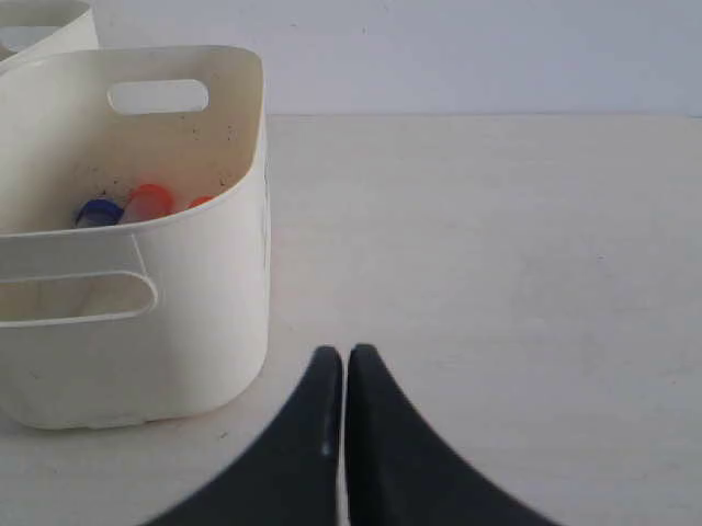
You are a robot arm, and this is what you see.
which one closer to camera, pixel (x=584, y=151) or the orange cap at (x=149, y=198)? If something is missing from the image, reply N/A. the orange cap at (x=149, y=198)
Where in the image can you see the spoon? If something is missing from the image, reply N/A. N/A
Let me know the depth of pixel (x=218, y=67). 411 mm
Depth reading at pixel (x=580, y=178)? 519 mm
